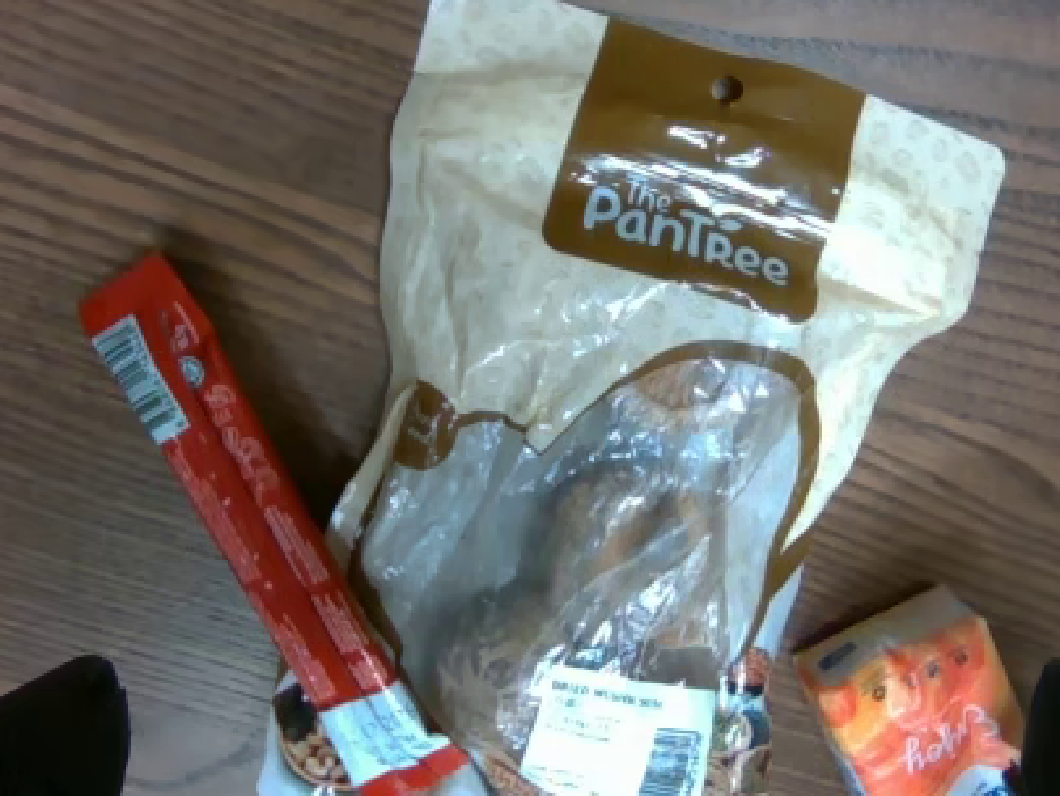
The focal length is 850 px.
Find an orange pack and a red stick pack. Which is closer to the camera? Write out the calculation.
Orange pack: at (904, 676), depth: about 24.1 cm
Red stick pack: at (140, 315), depth: about 21.2 cm
Comparison: 21.2 < 24.1
Answer: red stick pack
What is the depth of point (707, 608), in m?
0.229
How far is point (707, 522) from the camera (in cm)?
22.6
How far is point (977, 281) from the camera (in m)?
0.241
